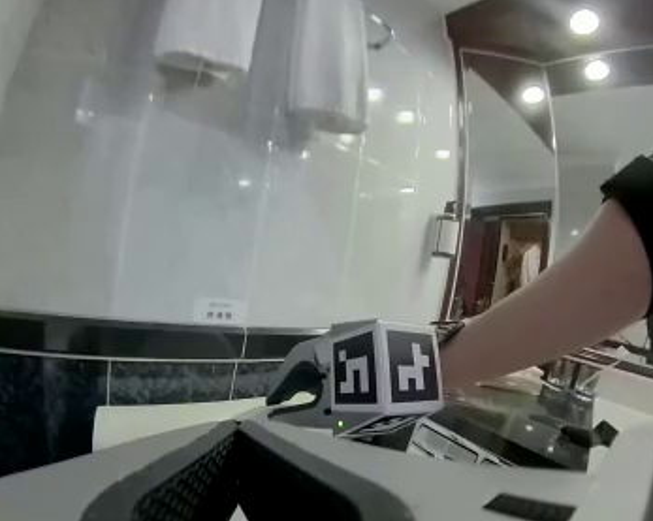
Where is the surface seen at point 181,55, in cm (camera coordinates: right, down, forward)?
(-17.6, -28.7, 30.9)

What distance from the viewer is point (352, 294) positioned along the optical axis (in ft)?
2.23

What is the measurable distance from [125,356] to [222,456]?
0.40 metres

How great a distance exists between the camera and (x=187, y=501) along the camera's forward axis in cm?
6.0

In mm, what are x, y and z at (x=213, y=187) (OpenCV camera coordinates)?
(-181, -125, 439)

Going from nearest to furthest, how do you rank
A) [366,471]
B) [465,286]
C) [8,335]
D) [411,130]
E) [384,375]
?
[366,471] → [384,375] → [8,335] → [411,130] → [465,286]

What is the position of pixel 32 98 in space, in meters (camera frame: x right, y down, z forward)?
(-0.394, -0.253, 0.238)

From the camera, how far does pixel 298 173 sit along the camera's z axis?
54.9cm

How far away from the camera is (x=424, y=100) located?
2.747 feet

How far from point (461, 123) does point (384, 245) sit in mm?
616

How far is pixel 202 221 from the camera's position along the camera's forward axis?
0.43m

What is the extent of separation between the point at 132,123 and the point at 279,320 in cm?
43.9

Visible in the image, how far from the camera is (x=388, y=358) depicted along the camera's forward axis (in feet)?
0.64

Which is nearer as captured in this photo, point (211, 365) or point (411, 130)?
point (211, 365)

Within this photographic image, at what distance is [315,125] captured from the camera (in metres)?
0.50

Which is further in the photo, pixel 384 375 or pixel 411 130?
pixel 411 130

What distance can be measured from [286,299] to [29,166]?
0.50m

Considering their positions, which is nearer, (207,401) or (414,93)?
(207,401)

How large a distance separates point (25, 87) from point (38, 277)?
0.29 metres

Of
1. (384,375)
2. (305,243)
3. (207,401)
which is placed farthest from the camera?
(305,243)

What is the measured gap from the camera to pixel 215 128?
432mm

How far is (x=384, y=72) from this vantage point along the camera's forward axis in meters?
0.71

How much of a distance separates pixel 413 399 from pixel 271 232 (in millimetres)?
393
